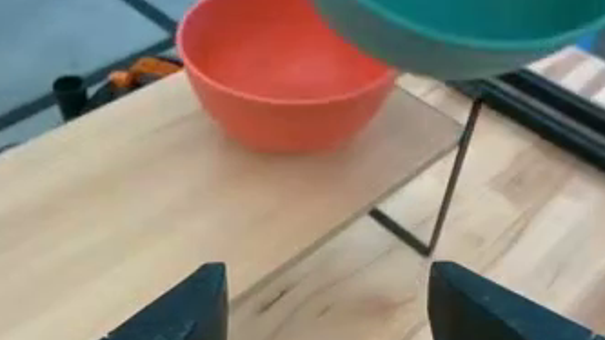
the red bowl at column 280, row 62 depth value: 44.3 centimeters
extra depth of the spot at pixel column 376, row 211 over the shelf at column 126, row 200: 20.8 centimeters
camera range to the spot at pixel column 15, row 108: 199.0 centimeters
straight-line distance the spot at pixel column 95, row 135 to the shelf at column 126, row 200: 7.3 centimeters
